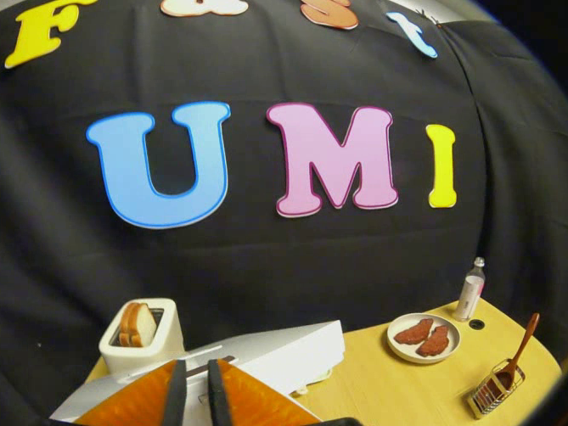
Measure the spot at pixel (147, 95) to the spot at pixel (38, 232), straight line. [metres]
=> 0.450 m
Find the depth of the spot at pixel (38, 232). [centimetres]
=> 43.5 cm
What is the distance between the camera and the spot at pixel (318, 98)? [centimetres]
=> 61.6 cm
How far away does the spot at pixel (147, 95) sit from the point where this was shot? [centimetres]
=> 49.5 cm
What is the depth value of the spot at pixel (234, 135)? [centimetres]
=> 56.9 cm
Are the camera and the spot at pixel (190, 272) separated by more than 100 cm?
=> no
